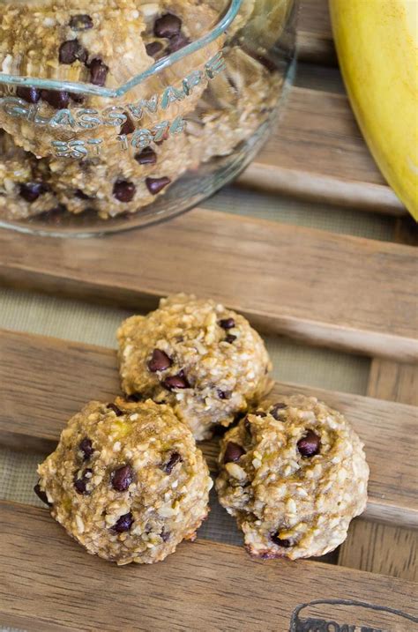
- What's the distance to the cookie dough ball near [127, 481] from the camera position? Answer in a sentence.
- The image puts the cookie dough ball near [127, 481] at a depth of 0.337 m.
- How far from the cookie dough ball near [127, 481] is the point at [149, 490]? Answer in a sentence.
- The distance of the point at [149, 490] from the cookie dough ball near [127, 481] is about 0.007 m.
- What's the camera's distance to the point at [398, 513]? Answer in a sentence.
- The estimated depth of the point at [398, 513] from the camera is 0.367 m.
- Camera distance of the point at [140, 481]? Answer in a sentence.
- The point at [140, 481] lies at roughly 0.338 m from the camera.
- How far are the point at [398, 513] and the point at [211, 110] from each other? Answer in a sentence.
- A string stretched from the point at [398, 513] to the point at [211, 110] would measure 0.139 m.
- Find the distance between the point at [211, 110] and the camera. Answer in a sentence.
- The point at [211, 110] has a depth from the camera of 0.352 m.
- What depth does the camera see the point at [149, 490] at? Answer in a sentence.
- The distance between the lens and the point at [149, 490] is 0.338 m.
